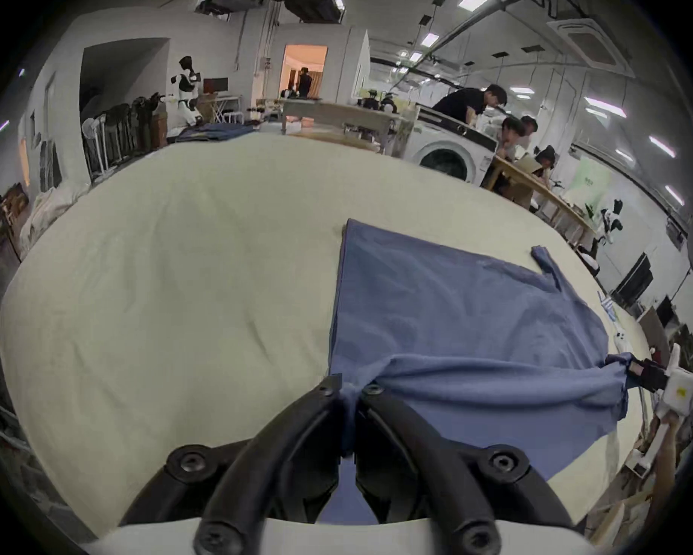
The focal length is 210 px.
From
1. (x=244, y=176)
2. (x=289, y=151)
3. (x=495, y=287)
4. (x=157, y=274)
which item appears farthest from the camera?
(x=289, y=151)

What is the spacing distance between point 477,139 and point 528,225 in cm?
77.1

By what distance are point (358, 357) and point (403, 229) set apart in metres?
0.24

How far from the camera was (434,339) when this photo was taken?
0.20 m

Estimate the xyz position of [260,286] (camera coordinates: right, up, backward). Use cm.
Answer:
(-8.6, -0.9, -20.3)

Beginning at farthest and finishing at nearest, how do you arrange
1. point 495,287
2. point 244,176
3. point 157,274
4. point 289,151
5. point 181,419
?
point 289,151
point 244,176
point 495,287
point 157,274
point 181,419

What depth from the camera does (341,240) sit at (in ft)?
0.92

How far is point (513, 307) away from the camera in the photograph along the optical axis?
9.92 inches

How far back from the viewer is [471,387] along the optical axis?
0.444ft

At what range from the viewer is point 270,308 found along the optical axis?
0.618 ft

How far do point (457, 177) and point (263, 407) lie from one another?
1.60m

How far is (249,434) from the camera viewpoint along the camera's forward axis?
11.4 centimetres

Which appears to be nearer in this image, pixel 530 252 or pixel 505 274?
pixel 505 274

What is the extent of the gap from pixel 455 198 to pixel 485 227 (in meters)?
0.15

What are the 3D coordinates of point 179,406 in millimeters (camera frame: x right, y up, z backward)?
(-126, -97, -110)

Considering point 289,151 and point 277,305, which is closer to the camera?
point 277,305

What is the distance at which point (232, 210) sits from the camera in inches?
11.17

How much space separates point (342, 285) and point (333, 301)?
22mm

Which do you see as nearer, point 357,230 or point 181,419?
point 181,419

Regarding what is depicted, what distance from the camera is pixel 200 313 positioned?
0.17 metres

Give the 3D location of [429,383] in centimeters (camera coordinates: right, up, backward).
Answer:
(6.0, -7.7, -13.6)

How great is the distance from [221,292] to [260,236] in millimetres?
96

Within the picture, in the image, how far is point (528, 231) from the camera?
1.911 ft
